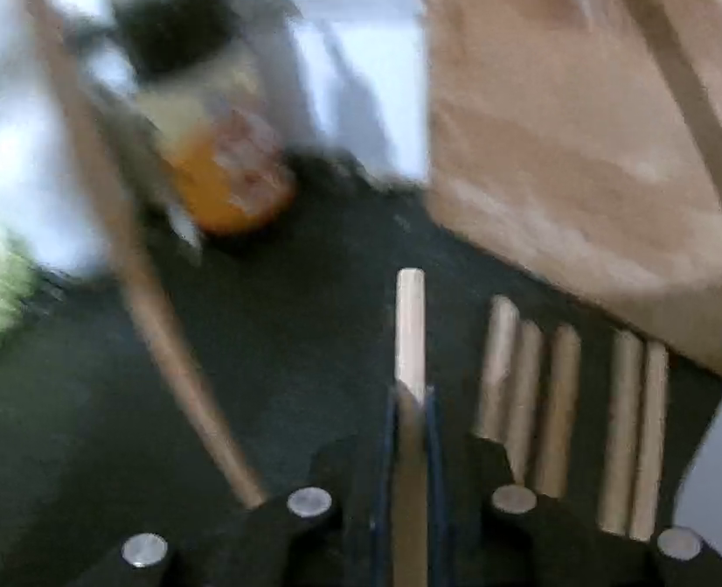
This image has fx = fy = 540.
- depth check: the spot at (322, 490) vs the spot at (304, 401), which is farther
(A) the spot at (304, 401)
(B) the spot at (322, 490)
- A
- How far are the spot at (322, 490) and the spot at (483, 33) from each other?
(A) 6 inches
(B) 13 inches
- A
- farther from camera: the spot at (256, 179) or the spot at (483, 33)?
(A) the spot at (483, 33)
(B) the spot at (256, 179)
- B
- How far is it from the spot at (480, 285) over to the spot at (304, 401)?
(A) 3 inches
(B) 6 inches
(C) 2 inches
- A
- How far from the spot at (486, 483) is the spot at (256, 179)?
(A) 14 inches
(B) 8 inches
(C) 4 inches
- B
- Is the spot at (662, 503) or is the spot at (486, 483) the farther one from the camera?
(A) the spot at (486, 483)
(B) the spot at (662, 503)
- B
